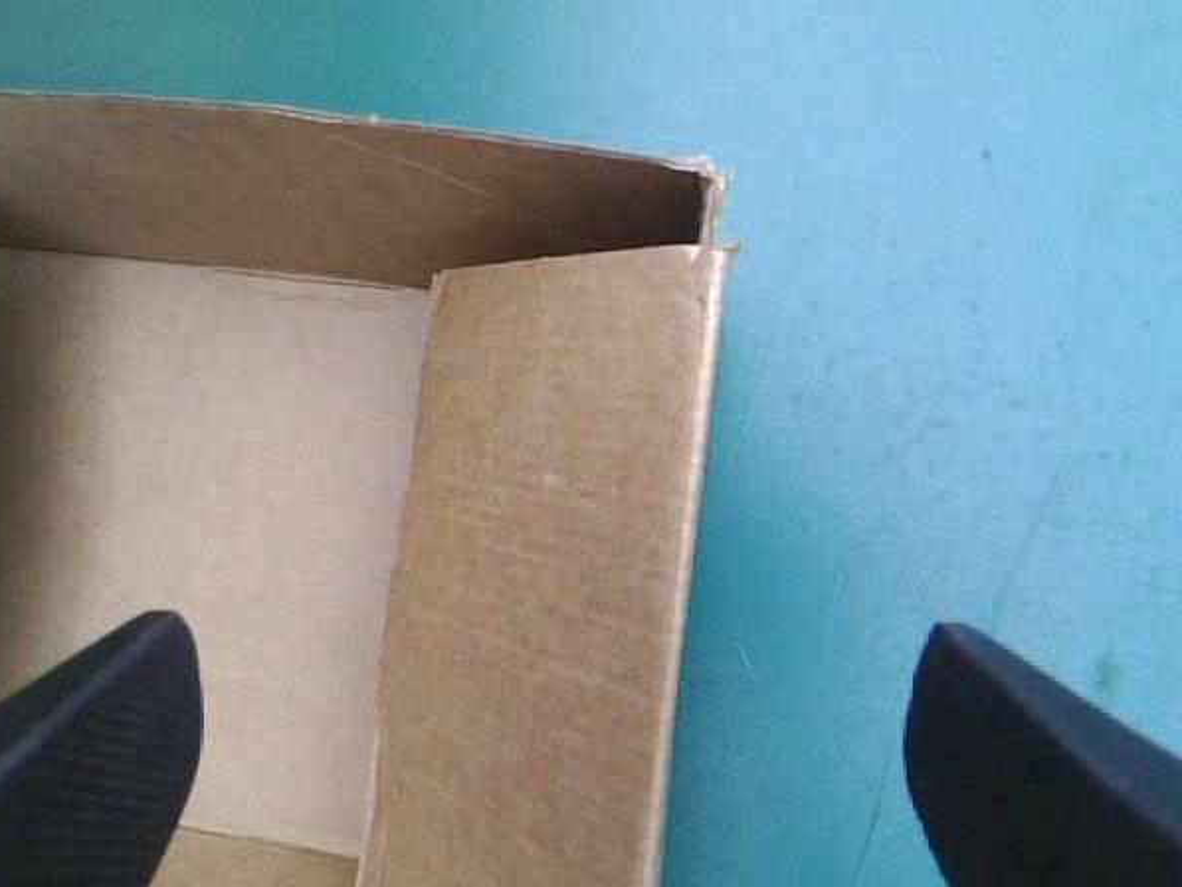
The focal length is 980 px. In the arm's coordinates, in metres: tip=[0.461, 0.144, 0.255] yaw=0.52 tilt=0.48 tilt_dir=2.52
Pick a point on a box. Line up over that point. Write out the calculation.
Box: pixel (347, 391)
Spot straight below the gripper: (624, 623)
Offset right in the image ≈ -0.101 m
Offset up in the image ≈ 0.057 m
Image right, in the arm's axes = (cos(yaw), sin(yaw)) = (cos(0.52), sin(0.52)) = (0.868, 0.497)
Image up, in the arm's axes = (-sin(yaw), cos(yaw)) = (-0.497, 0.868)
Move = offset right × image right + offset up × image up = -0.101 × (0.868, 0.497) + 0.057 × (-0.497, 0.868) = (-0.116, -0.001) m
Goal = tip + move = (0.461, 0.144) + (-0.116, -0.001) = (0.345, 0.143) m
Length of the move = √((-0.116)² + (-0.001)²) = 0.116 m
Lined up to begin with (within 0.02 m)? 0.116 ≥ 0.02, so no
